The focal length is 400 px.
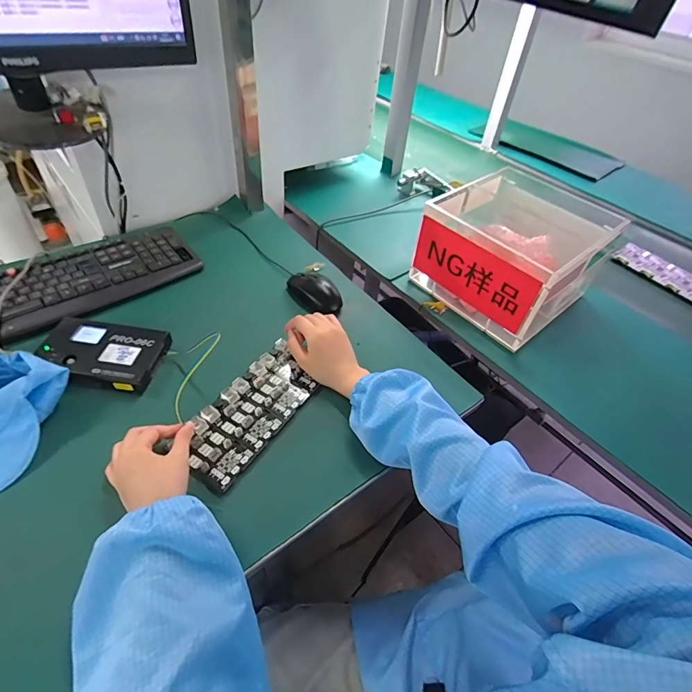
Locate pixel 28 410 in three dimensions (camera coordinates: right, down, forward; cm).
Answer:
(-36.5, 7.4, 46.1)

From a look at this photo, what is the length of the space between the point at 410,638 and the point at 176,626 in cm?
33.2

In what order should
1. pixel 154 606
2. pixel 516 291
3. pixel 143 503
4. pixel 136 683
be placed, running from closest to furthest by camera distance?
pixel 136 683, pixel 154 606, pixel 143 503, pixel 516 291

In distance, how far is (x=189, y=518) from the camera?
1.267ft

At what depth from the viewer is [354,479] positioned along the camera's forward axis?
1.600 feet

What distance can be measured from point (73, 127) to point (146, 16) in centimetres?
17.2

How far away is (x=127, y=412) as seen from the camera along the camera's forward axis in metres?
0.532

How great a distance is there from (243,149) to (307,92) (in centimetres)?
20.8

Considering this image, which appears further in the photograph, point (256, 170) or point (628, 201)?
point (628, 201)

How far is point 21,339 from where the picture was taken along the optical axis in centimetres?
56.0

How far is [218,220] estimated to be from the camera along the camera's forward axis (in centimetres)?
82.8

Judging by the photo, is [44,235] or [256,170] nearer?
[256,170]

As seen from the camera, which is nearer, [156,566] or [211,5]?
[156,566]

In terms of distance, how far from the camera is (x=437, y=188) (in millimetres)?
1004

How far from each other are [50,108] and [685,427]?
3.507 ft

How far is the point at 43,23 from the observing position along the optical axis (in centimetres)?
46.5

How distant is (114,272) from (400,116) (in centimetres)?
76.0

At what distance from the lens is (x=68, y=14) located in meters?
0.474

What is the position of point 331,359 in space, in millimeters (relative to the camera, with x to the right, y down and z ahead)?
(-19, 18, 543)

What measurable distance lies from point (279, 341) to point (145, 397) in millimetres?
197

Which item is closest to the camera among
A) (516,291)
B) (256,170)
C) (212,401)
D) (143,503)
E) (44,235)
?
(143,503)

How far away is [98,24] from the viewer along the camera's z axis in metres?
0.497

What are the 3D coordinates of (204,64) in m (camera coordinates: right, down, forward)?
(-0.246, -0.491, 0.699)
